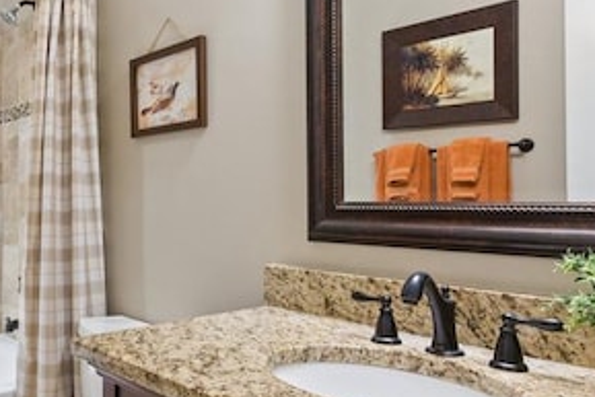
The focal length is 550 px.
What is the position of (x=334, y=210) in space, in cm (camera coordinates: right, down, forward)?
(7, 3, 139)

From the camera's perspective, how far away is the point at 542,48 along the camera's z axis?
1137 mm

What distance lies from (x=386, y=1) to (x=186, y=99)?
678 mm

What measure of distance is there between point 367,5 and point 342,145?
1.08 ft

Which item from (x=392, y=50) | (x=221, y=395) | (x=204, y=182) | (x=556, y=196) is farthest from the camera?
(x=204, y=182)

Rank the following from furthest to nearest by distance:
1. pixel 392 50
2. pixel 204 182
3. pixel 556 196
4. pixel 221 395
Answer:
1. pixel 204 182
2. pixel 392 50
3. pixel 556 196
4. pixel 221 395

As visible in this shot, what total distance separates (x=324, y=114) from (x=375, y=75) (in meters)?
0.15

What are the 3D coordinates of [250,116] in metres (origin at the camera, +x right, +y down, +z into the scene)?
(-0.15, -0.24, 1.57)

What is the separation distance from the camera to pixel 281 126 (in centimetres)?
150

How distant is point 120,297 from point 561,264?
57.6 inches

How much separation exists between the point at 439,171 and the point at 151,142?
1.02 meters

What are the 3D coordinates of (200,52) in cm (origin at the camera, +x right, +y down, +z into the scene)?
(-31, -45, 167)

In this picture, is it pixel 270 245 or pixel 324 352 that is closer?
pixel 324 352

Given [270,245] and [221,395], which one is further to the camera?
[270,245]

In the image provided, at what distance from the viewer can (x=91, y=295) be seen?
193 cm

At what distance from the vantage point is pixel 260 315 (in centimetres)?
135

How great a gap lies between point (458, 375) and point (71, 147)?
1.50m

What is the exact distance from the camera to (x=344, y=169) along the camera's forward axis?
138 cm

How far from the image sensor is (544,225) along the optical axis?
1127 millimetres

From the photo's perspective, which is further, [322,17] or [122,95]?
[122,95]

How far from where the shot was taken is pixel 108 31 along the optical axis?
6.67 ft

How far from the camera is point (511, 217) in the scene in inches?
45.8

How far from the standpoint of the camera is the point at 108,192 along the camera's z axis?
2.04 meters
